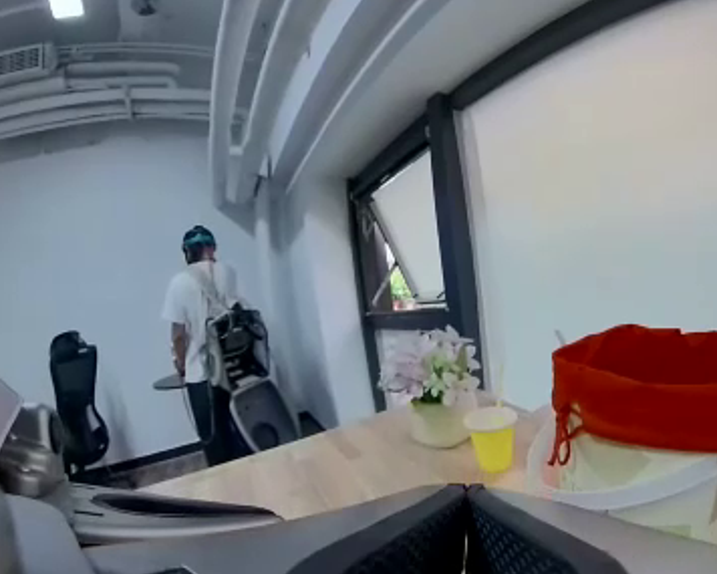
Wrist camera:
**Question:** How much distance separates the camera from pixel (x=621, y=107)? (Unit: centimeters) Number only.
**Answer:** 53.9

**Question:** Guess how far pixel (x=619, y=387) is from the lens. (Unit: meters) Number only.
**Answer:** 0.103

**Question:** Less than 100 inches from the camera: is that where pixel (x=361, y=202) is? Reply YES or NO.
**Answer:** YES

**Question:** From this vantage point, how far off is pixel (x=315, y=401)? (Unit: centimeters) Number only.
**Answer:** 219.3

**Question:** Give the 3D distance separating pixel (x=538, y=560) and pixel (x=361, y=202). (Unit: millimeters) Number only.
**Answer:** 1902

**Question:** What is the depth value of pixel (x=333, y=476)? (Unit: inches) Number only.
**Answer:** 16.8

